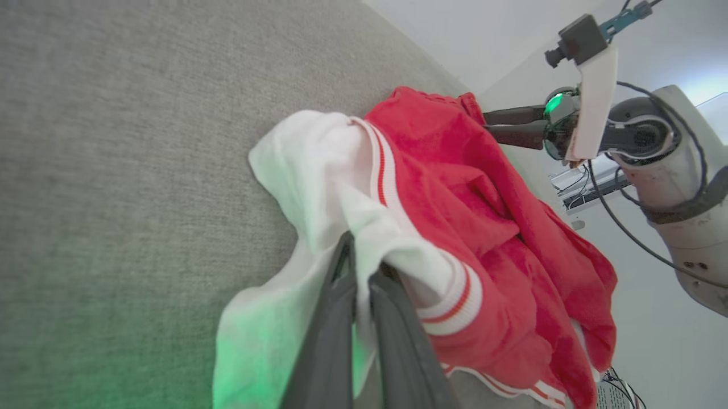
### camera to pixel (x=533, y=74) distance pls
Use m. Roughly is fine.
Approx. 0.72 m

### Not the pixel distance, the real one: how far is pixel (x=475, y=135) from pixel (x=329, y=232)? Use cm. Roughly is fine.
Approx. 16 cm

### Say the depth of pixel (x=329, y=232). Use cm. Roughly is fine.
Approx. 10 cm

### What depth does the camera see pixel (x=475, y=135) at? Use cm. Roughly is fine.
Approx. 22 cm

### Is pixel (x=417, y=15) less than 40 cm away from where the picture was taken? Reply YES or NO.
NO

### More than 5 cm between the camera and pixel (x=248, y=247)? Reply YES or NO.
YES

